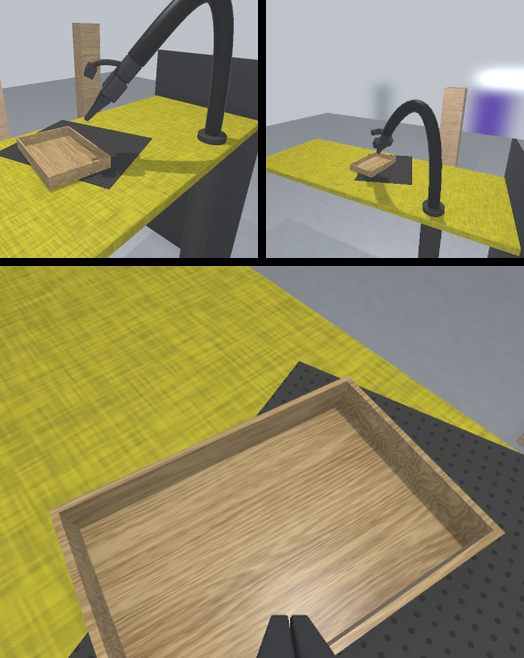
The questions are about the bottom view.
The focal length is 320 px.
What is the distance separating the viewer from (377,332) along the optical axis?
70.43 inches

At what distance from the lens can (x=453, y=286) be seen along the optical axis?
6.697 feet

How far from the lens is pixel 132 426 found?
281mm

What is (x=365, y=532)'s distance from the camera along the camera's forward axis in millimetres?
231

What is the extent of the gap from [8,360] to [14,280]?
13.9cm

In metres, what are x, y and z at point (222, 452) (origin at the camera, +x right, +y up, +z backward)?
(-0.031, 0.006, -0.251)

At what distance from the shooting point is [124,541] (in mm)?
221

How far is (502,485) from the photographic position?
260mm

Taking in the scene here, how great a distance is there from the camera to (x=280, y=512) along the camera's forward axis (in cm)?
23.7

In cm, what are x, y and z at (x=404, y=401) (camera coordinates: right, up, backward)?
(13.0, 5.5, -30.7)

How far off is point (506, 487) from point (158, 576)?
0.895 feet

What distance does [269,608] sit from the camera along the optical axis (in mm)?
200

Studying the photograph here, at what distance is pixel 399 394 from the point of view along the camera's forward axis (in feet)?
1.02

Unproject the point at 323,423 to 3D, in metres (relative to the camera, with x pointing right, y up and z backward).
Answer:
(0.052, 0.032, -0.284)
